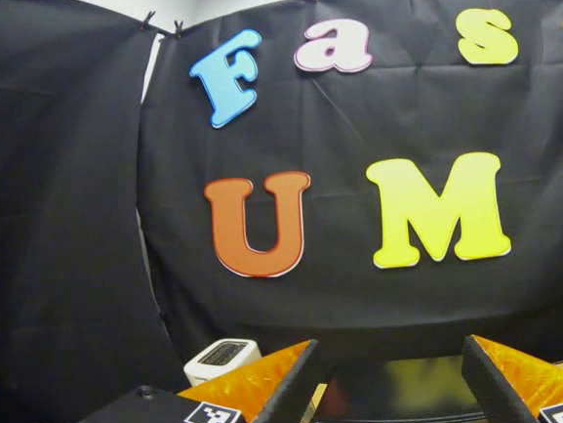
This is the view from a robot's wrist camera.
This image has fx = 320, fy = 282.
- camera range to the white toaster @ (221, 359): 633 mm
- the closed electric oven @ (404, 421) camera depth: 298 mm
- nearer item, the surface at (551, 280) vs the surface at (406, 400): the surface at (406, 400)
